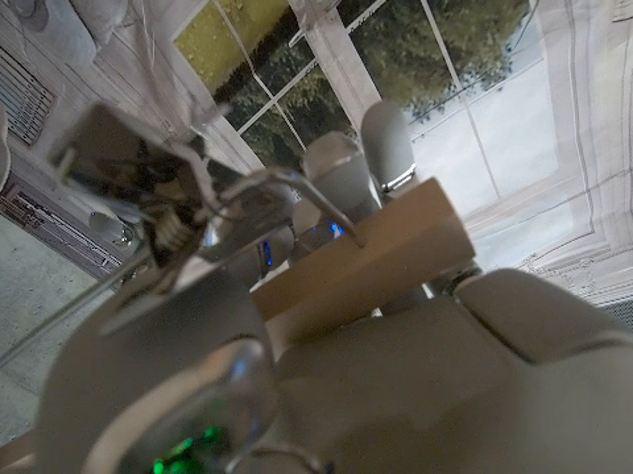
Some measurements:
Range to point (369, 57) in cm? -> About 31.8 cm.
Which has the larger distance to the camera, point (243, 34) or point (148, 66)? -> Point (148, 66).
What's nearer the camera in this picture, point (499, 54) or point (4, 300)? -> Point (499, 54).
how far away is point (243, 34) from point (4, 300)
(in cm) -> About 74.6 cm.
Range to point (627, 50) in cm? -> About 28.2 cm.
